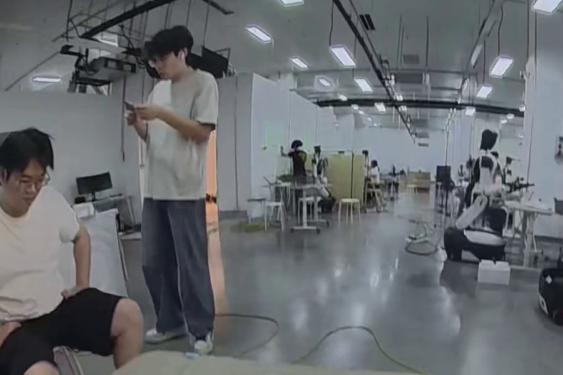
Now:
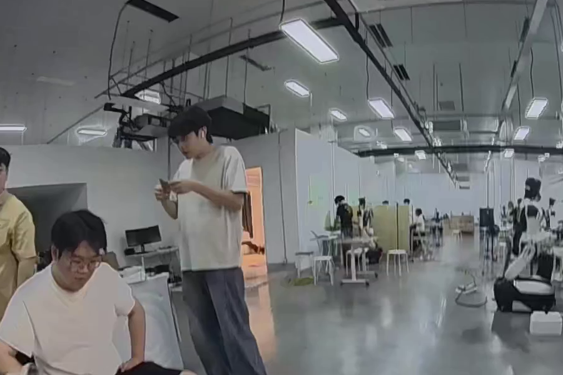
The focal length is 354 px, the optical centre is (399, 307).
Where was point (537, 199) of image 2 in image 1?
[492, 152]
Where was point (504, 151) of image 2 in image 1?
[465, 109]
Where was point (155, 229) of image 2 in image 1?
[106, 176]
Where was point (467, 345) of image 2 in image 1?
[414, 289]
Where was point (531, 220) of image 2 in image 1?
[485, 171]
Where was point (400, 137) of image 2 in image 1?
[361, 88]
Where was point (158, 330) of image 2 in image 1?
[105, 268]
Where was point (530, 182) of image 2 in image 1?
[486, 134]
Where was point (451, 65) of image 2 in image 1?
[419, 18]
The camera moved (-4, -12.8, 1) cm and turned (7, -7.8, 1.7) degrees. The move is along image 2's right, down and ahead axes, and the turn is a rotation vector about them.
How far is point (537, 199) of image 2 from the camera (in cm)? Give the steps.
Match in image 1: (492, 152)
Lens distortion: too large to triangulate
Depth ≈ 366.9 cm
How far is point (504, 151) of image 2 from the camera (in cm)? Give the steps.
Match in image 1: (465, 109)
Lens distortion: too large to triangulate
Depth ≈ 609.6 cm
